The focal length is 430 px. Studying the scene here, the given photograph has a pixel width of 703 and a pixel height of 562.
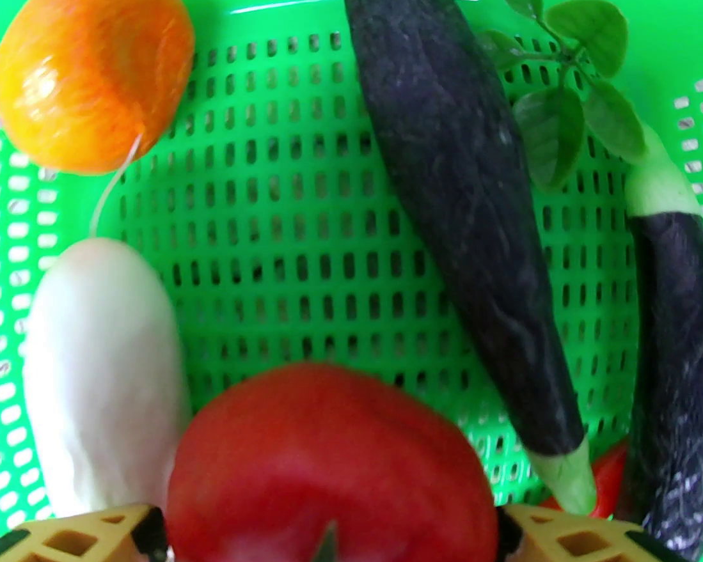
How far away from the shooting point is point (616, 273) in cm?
11.8

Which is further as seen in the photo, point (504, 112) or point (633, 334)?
point (633, 334)

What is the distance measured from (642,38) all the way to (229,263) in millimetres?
150

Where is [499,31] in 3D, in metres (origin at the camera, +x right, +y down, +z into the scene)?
(0.048, -0.079, 0.111)

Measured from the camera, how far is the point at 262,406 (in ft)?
0.254

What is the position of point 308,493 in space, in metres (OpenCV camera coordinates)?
(-0.007, 0.035, 0.065)

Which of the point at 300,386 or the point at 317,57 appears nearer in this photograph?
the point at 300,386

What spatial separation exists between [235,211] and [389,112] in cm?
5.7

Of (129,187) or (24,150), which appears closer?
(24,150)

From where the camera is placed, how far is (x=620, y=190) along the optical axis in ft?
0.381

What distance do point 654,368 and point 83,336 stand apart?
5.42 inches

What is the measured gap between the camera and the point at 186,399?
0.107 metres

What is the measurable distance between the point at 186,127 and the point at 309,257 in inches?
2.26

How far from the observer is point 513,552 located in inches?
2.87

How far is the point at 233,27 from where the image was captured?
115 millimetres

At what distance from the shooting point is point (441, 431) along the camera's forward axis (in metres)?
0.081

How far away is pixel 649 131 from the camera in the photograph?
0.092 meters

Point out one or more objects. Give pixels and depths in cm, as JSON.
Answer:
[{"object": "red tomato", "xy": [332, 458], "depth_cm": 6.8}, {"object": "orange tomato", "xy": [93, 64], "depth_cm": 7.8}]
